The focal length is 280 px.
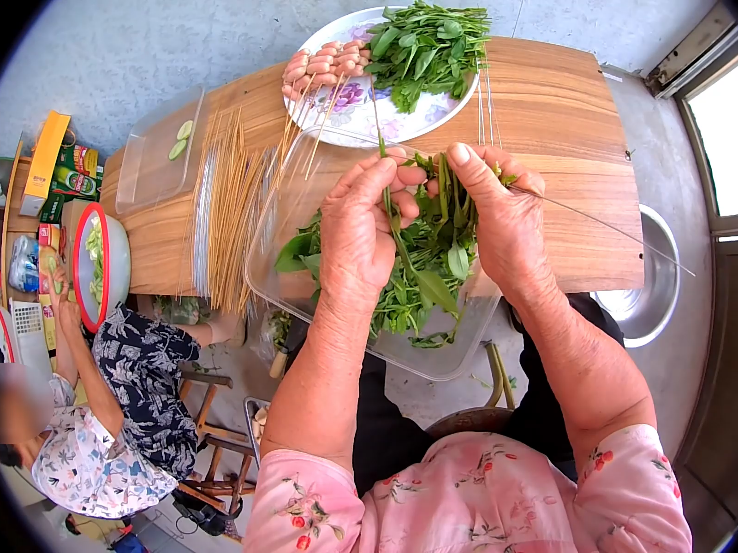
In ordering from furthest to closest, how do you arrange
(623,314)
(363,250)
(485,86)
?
(623,314), (485,86), (363,250)

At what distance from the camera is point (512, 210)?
6.67 inches

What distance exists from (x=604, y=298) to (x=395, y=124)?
71.4cm

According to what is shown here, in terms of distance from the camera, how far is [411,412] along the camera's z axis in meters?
0.74

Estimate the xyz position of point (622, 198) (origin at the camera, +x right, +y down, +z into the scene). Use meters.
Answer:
(0.433, -0.135, 0.327)

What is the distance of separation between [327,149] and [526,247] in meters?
0.36

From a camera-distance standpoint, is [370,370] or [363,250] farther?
[370,370]

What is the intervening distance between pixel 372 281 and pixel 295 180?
0.28m

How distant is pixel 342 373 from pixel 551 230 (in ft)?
1.20

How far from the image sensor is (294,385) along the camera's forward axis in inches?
9.57

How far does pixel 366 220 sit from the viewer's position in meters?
0.22

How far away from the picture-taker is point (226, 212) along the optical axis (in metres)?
0.49

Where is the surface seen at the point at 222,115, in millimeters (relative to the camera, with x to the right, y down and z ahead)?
(-336, -358, 501)

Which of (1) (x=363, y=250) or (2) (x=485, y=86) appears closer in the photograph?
(1) (x=363, y=250)

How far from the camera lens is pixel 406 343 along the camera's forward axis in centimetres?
41.0

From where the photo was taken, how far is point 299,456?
229 mm

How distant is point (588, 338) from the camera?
18.0 centimetres

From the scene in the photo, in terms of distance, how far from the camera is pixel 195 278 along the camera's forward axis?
0.53m

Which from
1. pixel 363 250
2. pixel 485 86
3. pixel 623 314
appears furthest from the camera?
pixel 623 314

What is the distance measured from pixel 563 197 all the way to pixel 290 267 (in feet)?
1.45

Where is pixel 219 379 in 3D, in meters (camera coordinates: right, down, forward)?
(-0.562, 0.382, 0.899)

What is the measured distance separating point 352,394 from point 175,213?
584 mm

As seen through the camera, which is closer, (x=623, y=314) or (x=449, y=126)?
(x=449, y=126)
